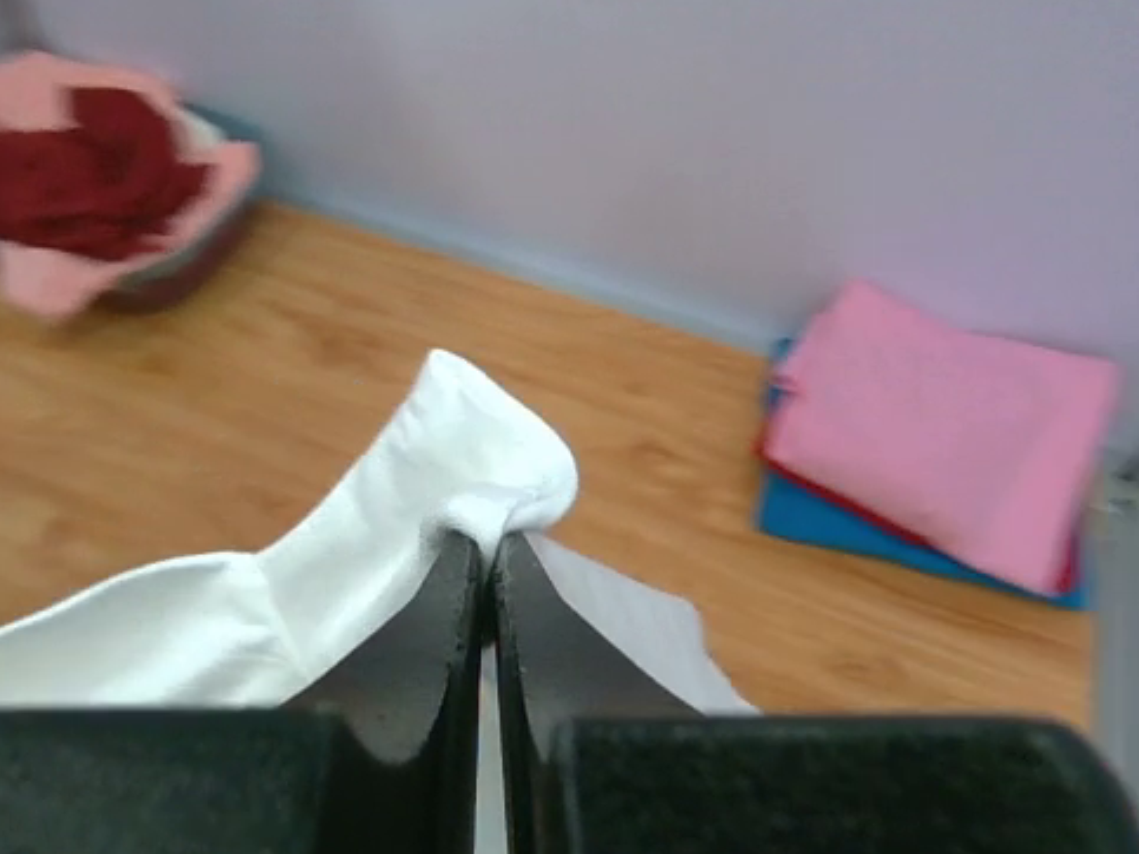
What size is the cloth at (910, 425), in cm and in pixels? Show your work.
Physical span ~ 25.7 cm
Edge pixels: (781, 384), (1091, 483)
Span in the image = sqrt((1091 - 781)**2 + (483 - 384)**2) = 325 px
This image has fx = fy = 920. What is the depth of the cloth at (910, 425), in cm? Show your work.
Distance = focal length * physical span / span in the image = 920 * 25.7 / 325 = 72.8 cm
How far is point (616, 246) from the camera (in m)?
0.89
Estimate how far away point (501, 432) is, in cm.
16.2
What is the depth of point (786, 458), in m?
0.69
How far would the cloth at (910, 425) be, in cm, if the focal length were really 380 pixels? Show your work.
Distance = focal length * physical span / span in the image = 380 * 25.7 / 325 = 30.0 cm
